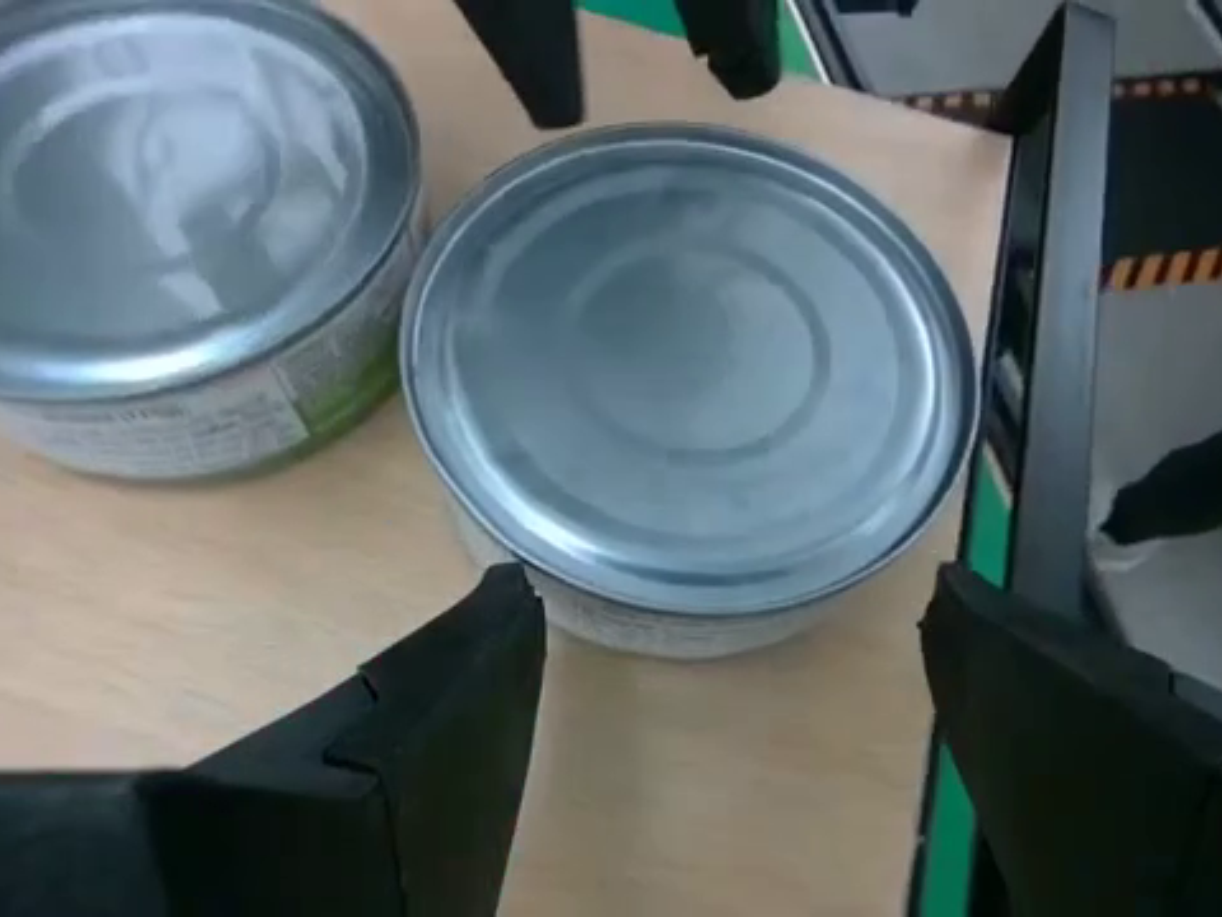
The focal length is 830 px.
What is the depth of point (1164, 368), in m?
1.425
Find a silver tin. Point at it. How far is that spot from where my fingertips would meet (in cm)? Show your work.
Where the fingertips would meet: at (731, 610), depth ≈ 11.0 cm
Silver tin: at (686, 383), depth ≈ 11.9 cm
Ahead = object depth − fingertip depth = 11.9 − 11.0 = 0.9 cm
Right of the fingertips ≈ -0.6 cm
Down from the fingertips ≈ -3.1 cm
Straight-line distance = √(ahead² + right² + down²) = √(0.9² + (-0.6)² + (-3.1)²) = 3.3 cm
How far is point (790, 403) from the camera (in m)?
0.118
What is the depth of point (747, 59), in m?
0.146
